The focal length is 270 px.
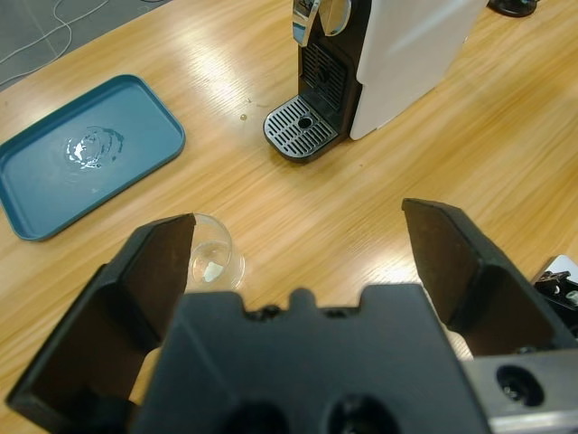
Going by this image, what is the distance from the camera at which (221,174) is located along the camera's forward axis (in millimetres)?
356

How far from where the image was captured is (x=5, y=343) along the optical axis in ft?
0.94

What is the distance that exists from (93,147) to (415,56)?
0.42 m

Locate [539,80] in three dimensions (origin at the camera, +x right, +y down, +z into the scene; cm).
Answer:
(38.7, -24.4, 41.0)

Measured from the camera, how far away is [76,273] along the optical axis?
0.31m

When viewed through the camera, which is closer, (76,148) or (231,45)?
(76,148)

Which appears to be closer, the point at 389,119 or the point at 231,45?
the point at 389,119

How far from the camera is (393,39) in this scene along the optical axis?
24.1cm

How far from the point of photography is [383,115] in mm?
354

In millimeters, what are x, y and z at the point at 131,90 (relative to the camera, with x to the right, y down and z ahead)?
(-242, -213, 394)

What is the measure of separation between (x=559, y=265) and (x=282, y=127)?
1.232 ft

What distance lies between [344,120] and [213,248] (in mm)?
222

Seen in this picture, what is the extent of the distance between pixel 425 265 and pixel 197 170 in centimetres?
32.6

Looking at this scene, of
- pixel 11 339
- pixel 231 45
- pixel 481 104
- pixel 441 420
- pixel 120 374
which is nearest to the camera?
pixel 441 420

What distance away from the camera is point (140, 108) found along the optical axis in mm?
385

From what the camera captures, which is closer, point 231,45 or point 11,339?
point 11,339

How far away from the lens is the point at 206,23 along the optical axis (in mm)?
441

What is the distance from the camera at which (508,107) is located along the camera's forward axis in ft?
1.29

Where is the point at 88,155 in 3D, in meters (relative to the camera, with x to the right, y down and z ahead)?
(-0.279, -0.106, 0.361)

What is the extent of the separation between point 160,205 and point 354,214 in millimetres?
247

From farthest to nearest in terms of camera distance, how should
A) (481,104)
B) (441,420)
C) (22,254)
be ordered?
(481,104), (22,254), (441,420)

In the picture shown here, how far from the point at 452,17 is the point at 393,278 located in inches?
11.13

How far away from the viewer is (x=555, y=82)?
408 millimetres
